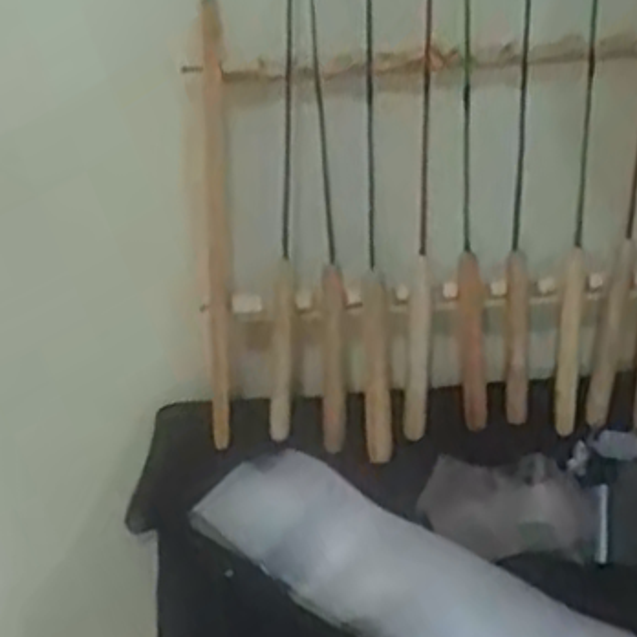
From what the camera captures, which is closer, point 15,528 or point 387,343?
point 387,343

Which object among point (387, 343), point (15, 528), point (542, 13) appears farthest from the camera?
point (15, 528)

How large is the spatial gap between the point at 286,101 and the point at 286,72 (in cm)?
2.7

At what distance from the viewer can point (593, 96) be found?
0.909 meters

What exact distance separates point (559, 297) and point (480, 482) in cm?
17.2

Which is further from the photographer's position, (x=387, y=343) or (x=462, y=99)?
(x=387, y=343)

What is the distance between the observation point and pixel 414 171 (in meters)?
0.922

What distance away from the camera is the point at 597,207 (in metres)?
0.963

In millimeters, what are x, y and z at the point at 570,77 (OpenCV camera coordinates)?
(190, -181, 898)

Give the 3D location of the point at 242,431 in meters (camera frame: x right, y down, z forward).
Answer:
(-0.067, 0.100, 1.041)

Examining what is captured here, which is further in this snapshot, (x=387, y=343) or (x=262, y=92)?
(x=387, y=343)

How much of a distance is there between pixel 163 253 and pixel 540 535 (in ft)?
1.507

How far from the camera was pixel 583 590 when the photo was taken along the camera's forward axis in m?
0.857

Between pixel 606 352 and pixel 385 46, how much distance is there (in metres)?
0.342

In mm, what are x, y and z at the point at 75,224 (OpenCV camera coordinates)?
(-220, -85, 1076)

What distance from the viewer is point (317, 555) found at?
892mm

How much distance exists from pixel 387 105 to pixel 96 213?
320mm

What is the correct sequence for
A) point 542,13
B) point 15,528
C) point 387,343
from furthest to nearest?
point 15,528 → point 387,343 → point 542,13

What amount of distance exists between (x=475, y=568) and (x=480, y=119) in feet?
1.120

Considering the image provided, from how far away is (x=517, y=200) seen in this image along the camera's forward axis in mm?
952

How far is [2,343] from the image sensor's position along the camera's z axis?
112.5 centimetres

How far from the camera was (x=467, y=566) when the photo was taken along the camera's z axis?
879 millimetres

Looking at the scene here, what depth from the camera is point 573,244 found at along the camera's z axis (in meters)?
0.978
